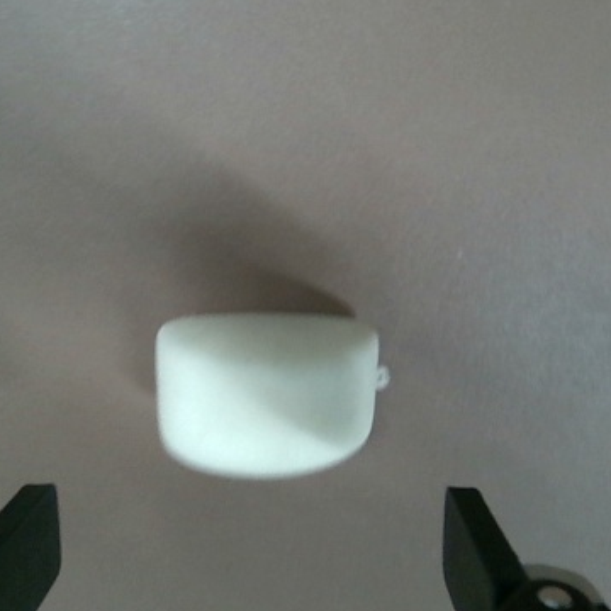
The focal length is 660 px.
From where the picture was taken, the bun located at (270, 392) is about 175 mm away.
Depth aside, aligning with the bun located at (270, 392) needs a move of 5 mm to the right and 31 mm up.
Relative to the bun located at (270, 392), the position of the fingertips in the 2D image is lower.
